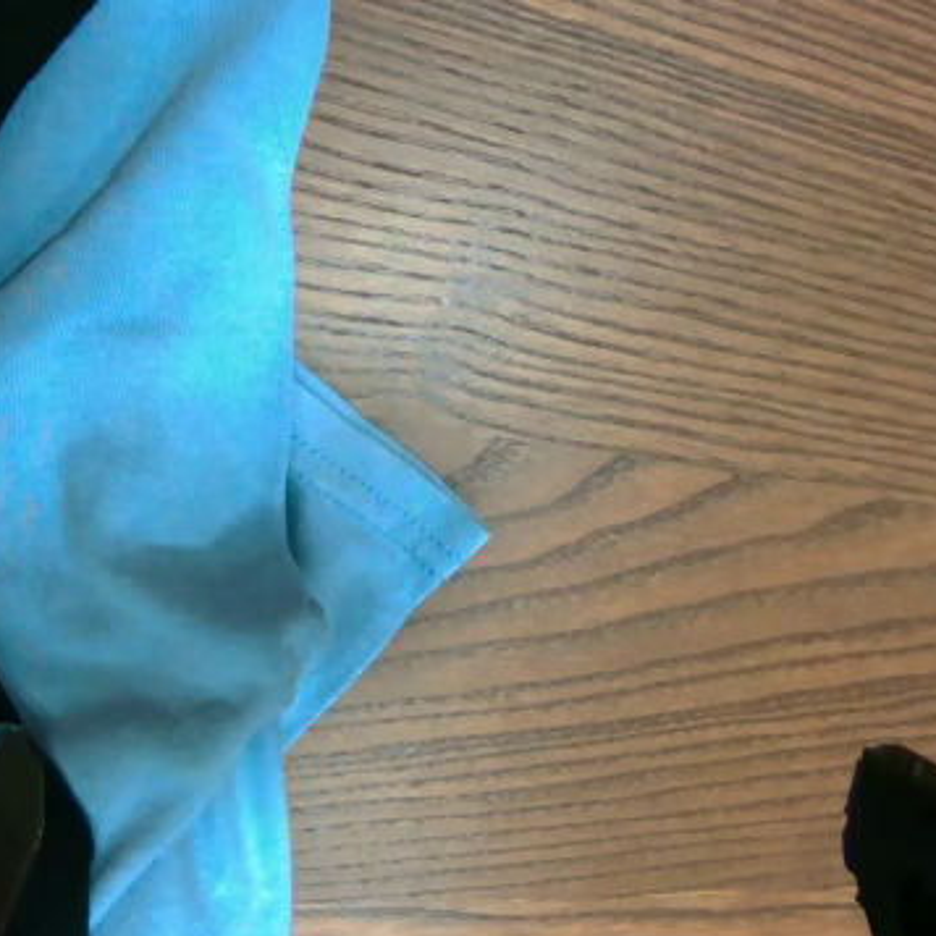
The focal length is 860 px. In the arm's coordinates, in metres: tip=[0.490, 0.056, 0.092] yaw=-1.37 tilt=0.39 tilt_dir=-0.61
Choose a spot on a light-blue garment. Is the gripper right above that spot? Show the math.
Light-blue garment: pixel (216, 538)
Where the gripper would land: (323, 555)
Gap right in the image ≈ -0.022 m
Gap up in the image ≈ 0.008 m
Image right, in the arm's axes = (cos(yaw), sin(yaw)) = (cos(-1.37), sin(-1.37)) = (0.199, -0.980)
Image up, in the arm's axes = (-sin(yaw), cos(yaw)) = (0.980, 0.199)
Move = gap right × image right + gap up × image up = -0.022 × (0.199, -0.980) + 0.008 × (0.980, 0.199) = (0.003, 0.023) m
New position = tip + move = (0.490, 0.056) + (0.003, 0.023) = (0.493, 0.079) m
Length of the move = √(0.003² + 0.023²) = 0.023 m
Lined up (within 0.02 m)? 0.023 ≥ 0.02, so no
